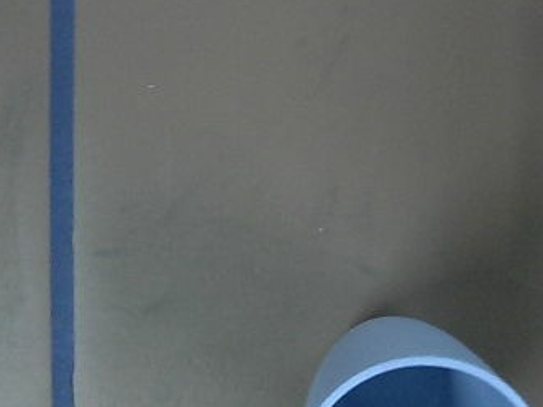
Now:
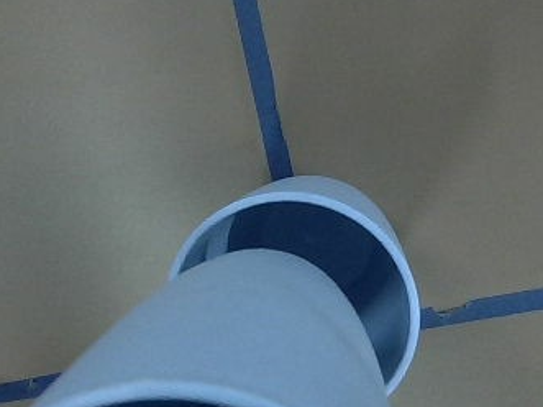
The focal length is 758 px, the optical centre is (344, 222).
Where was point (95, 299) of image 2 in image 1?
out of view
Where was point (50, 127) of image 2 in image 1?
out of view
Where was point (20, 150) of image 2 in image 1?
out of view
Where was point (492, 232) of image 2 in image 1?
out of view
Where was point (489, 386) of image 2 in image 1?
out of view
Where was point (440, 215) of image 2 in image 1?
out of view
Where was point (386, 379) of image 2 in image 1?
out of view
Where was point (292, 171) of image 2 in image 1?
out of view
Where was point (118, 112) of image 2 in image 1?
out of view
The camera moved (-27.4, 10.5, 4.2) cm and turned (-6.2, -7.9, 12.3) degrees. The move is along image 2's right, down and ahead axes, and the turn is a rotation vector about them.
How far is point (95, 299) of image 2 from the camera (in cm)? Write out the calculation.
Match in image 1: out of view, so can't triangulate
Depth by eye ≈ 34.7 cm
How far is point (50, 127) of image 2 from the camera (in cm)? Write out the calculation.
Match in image 1: out of view, so can't triangulate
Depth by eye ≈ 33.1 cm
